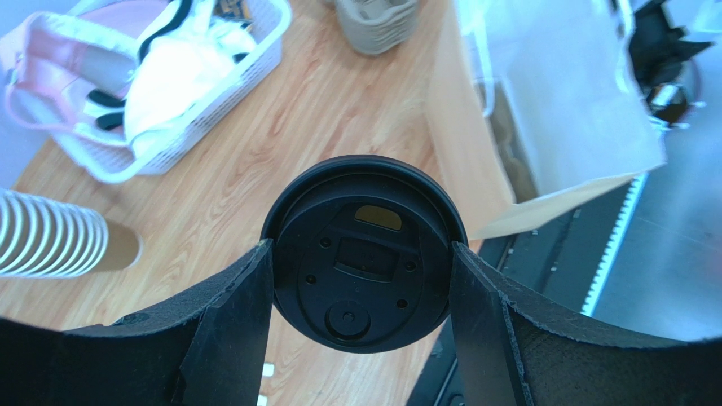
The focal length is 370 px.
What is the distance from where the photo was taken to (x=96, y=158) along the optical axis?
1.596ft

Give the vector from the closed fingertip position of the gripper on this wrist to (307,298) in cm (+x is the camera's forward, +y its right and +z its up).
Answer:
(-0.5, -2.2, -1.7)

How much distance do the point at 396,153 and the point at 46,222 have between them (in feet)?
1.43

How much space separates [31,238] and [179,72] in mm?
281

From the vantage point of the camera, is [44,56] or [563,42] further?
[44,56]

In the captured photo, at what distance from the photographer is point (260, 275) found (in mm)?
114

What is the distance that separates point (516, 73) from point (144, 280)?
60.5 cm

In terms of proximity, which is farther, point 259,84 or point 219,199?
point 259,84

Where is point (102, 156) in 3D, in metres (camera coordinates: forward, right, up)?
(0.499, -0.363, 0.069)

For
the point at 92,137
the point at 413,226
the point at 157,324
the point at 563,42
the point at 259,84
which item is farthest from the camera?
the point at 259,84

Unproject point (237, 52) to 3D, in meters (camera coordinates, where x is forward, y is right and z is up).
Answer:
(0.573, -0.203, 0.243)

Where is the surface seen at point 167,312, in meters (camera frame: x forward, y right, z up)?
(0.077, -0.042, -0.023)

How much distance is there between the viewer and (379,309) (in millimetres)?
144

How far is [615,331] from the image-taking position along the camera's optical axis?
66mm

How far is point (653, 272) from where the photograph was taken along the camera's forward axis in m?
0.49

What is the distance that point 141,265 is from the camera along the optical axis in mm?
548

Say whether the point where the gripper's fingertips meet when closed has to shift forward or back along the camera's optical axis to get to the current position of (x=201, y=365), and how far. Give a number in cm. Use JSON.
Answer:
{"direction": "back", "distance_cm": 7.7}

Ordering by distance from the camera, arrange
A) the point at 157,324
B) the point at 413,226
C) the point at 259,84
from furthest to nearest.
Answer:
the point at 259,84, the point at 413,226, the point at 157,324

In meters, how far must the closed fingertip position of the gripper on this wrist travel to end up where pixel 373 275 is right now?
0.01

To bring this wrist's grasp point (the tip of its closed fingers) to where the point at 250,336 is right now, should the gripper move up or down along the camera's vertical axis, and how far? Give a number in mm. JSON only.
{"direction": "down", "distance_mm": 18}

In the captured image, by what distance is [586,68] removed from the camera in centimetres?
33.9

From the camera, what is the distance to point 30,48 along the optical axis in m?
0.48

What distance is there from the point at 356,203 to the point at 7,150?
703 millimetres

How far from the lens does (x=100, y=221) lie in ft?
1.53

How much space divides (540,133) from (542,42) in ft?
0.34

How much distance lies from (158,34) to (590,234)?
0.69m

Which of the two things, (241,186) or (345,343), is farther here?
(241,186)
